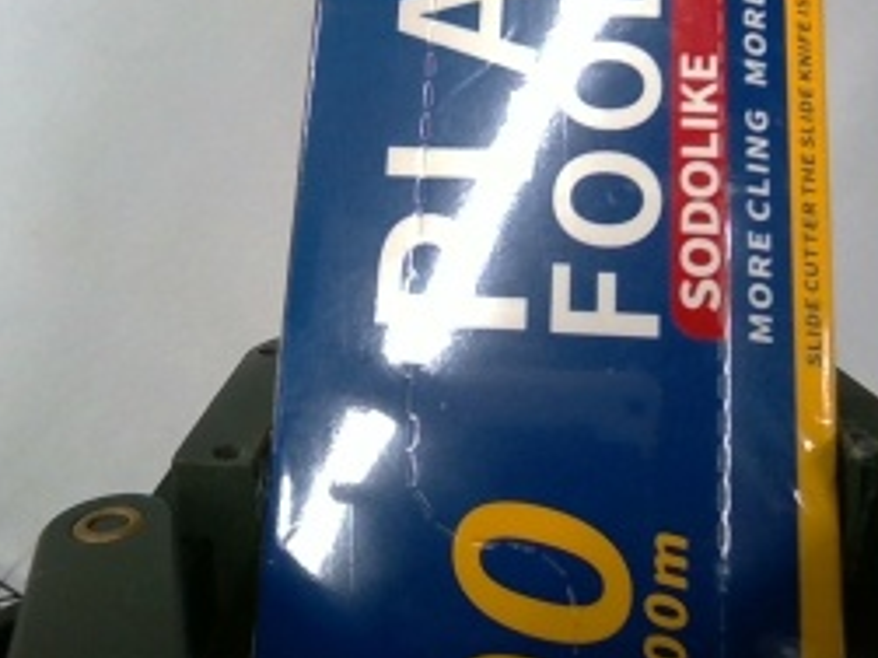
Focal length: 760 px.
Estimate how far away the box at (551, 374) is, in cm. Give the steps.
Real size ~ 5.5 cm
Endpoints: (281, 374), (830, 374)
Apparent size = 830 - 281 = 549 px
Depth = focal length * real size / apparent size = 760 * 5.5 / 549 = 7.6 cm
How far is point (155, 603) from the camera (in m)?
0.062
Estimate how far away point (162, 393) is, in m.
0.190
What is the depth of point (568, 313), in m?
0.076
